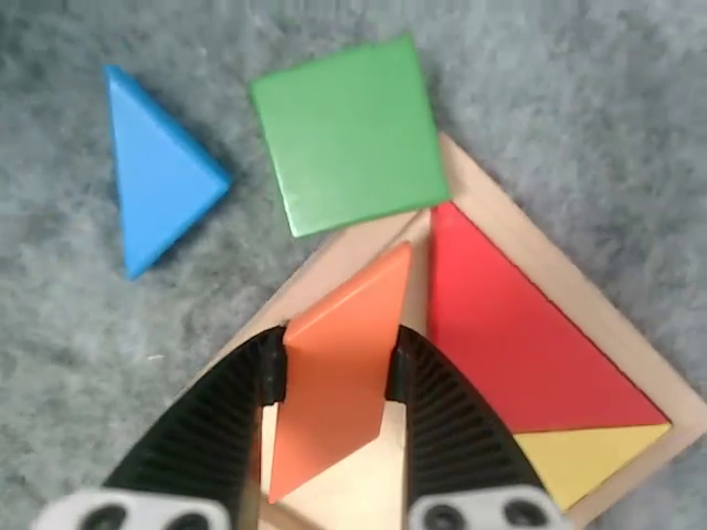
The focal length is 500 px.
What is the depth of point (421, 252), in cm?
13.0
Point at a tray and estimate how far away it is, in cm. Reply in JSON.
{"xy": [552, 277], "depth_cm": 12.8}
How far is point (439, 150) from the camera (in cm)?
11.0
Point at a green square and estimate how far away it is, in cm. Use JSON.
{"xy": [347, 134], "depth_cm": 10.8}
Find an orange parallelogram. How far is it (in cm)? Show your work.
Location: (351, 298)
Edge pixels: (286, 361), (386, 381)
Apparent size = √((386 - 286)² + (381 - 361)²) = 102 px
Actual size ≈ 2.5 cm
Depth = focal length × actual size / apparent size = 500 × 2.5 / 102 = 12.3 cm
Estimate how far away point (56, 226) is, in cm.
12.2
